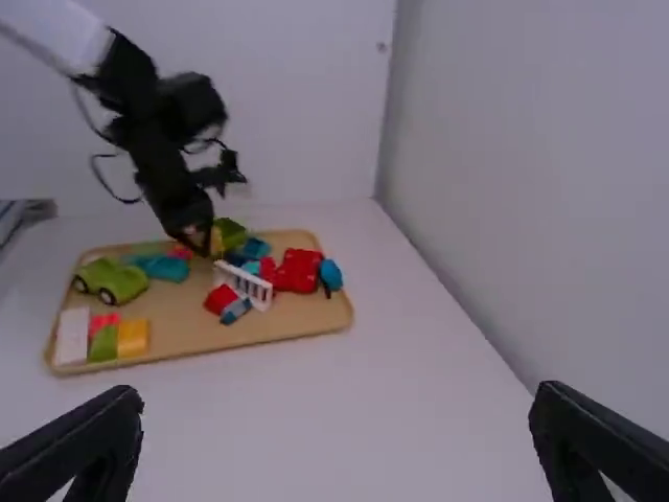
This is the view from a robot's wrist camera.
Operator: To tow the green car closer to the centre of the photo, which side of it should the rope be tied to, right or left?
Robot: right
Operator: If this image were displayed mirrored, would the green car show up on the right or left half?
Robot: right
